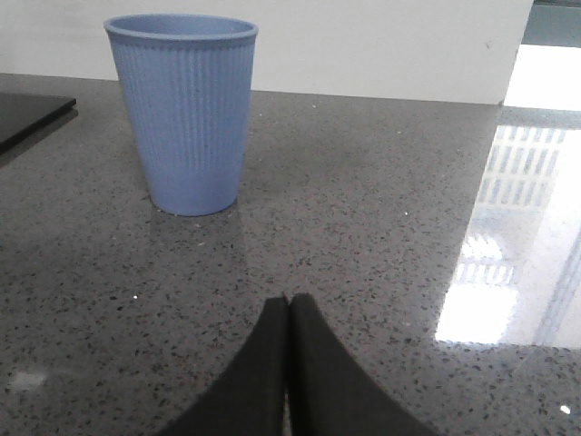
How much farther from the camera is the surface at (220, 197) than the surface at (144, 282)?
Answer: ~5.8 cm
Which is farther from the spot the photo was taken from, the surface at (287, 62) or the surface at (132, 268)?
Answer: The surface at (287, 62)
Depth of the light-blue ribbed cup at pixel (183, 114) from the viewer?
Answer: ~23.8 cm
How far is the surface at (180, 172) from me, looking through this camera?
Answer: ~25.9 cm
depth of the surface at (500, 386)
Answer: ~18.0 cm
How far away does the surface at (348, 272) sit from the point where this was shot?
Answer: ~23.9 cm
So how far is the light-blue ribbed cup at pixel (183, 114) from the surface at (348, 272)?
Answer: ~12.2 cm
